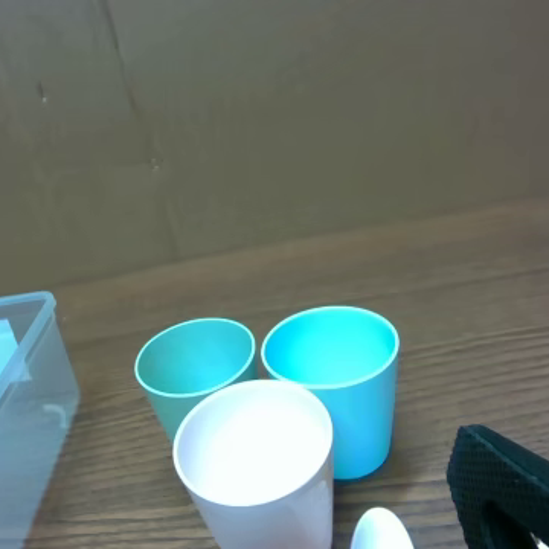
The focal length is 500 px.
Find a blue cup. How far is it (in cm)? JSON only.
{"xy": [331, 345], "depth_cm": 32.0}
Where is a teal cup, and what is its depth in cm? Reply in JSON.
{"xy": [197, 357], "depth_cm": 33.8}
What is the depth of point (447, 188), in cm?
57.2
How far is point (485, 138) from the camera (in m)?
0.544
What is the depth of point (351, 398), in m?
0.253
